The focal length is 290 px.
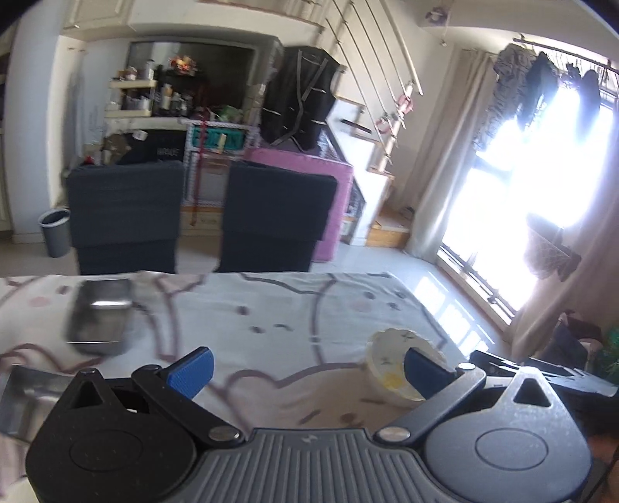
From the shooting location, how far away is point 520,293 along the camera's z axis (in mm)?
1998

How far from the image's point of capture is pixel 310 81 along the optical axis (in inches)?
59.96

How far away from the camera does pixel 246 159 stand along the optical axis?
1.735m

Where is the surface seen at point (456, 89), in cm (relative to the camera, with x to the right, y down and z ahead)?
(150.9, -197.9, 216.9)

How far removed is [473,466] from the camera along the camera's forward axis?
0.044 m

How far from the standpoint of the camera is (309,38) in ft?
4.416

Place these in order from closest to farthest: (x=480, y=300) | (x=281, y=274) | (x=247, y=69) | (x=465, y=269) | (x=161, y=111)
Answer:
1. (x=281, y=274)
2. (x=161, y=111)
3. (x=247, y=69)
4. (x=480, y=300)
5. (x=465, y=269)

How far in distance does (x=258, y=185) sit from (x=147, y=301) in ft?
1.976

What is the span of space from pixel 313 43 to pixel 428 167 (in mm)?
1795

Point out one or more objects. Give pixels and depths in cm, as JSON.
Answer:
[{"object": "steel tray", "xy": [98, 315], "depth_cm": 37.5}]

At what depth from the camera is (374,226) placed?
2561 millimetres

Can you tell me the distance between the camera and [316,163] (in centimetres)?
178.0

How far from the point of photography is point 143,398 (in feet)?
0.251

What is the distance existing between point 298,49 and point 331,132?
0.659 metres

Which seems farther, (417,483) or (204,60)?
(204,60)

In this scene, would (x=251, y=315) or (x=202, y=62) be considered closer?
(x=251, y=315)

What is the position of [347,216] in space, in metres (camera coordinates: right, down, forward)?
(0.333, -0.568, 2.412)

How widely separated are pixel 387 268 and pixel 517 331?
125.5 cm
